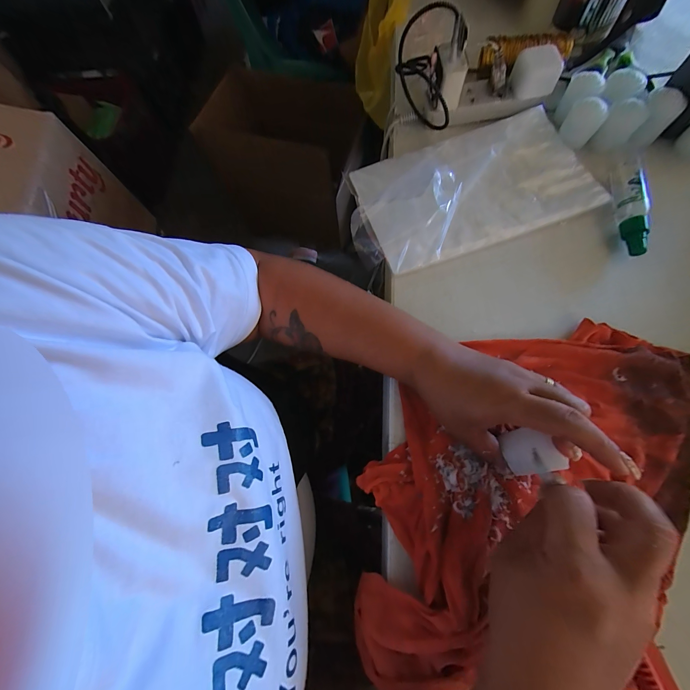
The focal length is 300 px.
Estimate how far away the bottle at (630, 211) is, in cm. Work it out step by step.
Edge pixels: (625, 156), (639, 255)
Physical span ≈ 11.0 cm
Span in the image = √((639 - 625)² + (255 - 156)²) = 100 px
Depth = focal length · physical span / span in the image = 300 · 11.0 / 100 = 33.0 cm
